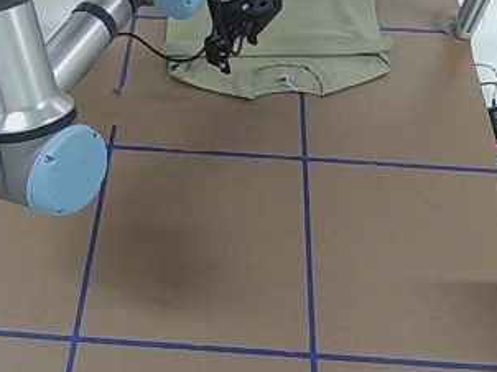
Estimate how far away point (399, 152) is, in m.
1.247
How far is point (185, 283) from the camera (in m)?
1.074
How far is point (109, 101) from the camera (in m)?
1.320
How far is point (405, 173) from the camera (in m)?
1.217
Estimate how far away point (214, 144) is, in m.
1.256
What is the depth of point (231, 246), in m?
1.120
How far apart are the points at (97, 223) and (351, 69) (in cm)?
67.1
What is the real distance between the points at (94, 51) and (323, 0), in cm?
75.9
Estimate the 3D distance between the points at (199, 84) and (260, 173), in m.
0.267
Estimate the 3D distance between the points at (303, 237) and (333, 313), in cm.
15.0
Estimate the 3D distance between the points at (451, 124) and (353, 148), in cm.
22.7
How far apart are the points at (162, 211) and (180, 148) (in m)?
0.153
